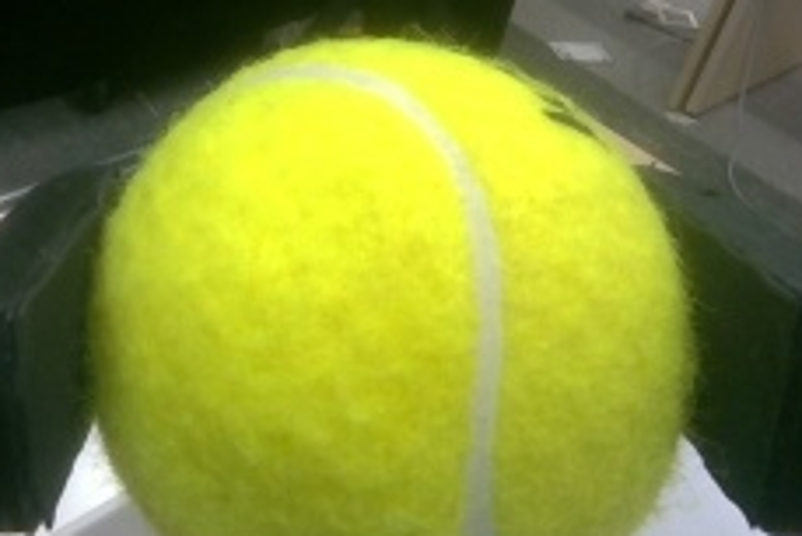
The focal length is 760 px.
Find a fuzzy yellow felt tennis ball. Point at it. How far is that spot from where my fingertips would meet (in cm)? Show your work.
Where the fingertips would meet: at (364, 205), depth ≈ 11.2 cm
Fuzzy yellow felt tennis ball: at (393, 341), depth ≈ 6.7 cm
Forward = object depth − fingertip depth = 6.7 − 11.2 = -4.5 cm
Right of the fingertips ≈ -0.1 cm
Down from the fingertips ≈ 0.9 cm
Distance = √(forward² + right² + down²) = √((-4.5)² + (-0.1)² + 0.9²) = 4.6 cm
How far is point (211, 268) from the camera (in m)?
0.07
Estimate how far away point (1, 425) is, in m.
0.07
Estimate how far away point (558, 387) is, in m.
0.07
